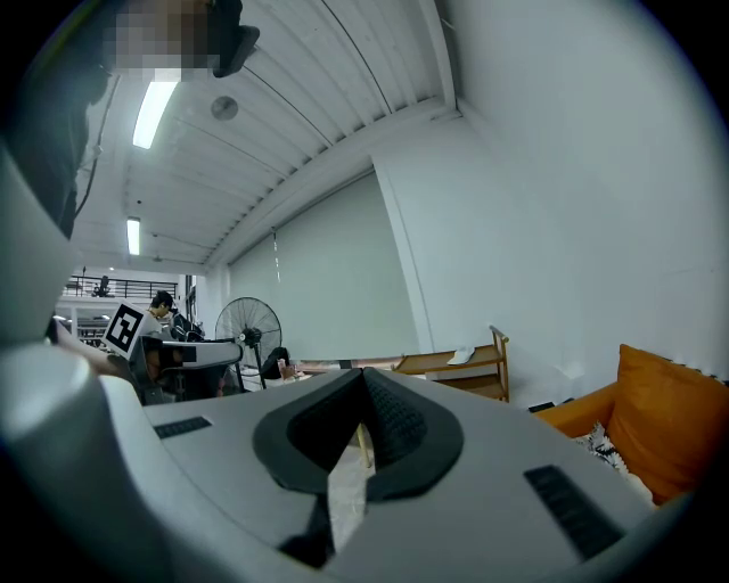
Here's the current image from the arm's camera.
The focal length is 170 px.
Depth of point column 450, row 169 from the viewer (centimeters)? Relative to the camera, point column 450, row 169 sits at a depth of 114.6 centimeters.
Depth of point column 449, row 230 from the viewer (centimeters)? Relative to the camera, point column 449, row 230 sits at a depth of 116.9 centimeters.
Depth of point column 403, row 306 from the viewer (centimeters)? Relative to the camera, point column 403, row 306 sits at a depth of 149.3 centimeters.
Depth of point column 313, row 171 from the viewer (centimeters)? Relative to the camera, point column 313, row 171 sits at a depth of 169.7 centimeters.
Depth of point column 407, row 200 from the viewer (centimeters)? Relative to the camera, point column 407, row 200 sits at a depth of 131.8 centimeters.
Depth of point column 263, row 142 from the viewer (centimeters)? Relative to the camera, point column 263, row 142 sits at a depth of 131.8 centimeters.
